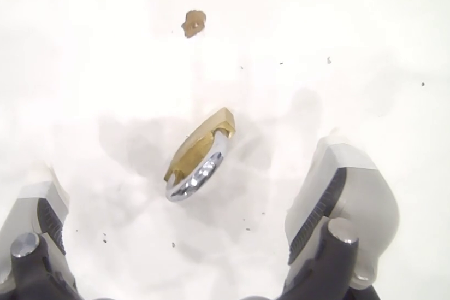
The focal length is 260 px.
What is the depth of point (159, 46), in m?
0.14
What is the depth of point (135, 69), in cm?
15.1
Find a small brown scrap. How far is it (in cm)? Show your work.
Position in the image: (195, 24)
Edges: (188, 37), (199, 10)
Size in the image = sqrt((199 - 188)^2 + (37 - 10)^2) = 29 px
Physical size: about 1.5 cm
Depth = focal length * physical size / size in the image = 260 * 1.5 / 29 = 13.4 cm
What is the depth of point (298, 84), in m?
0.14
